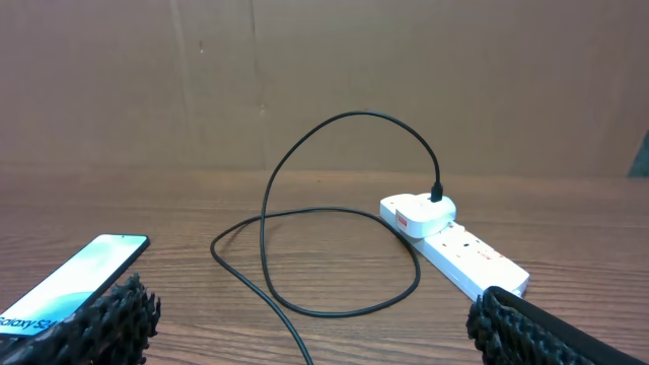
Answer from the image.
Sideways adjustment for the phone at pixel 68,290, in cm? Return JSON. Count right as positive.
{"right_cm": -27.4}

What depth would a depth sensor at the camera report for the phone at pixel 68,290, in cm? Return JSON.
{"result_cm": 35.0}

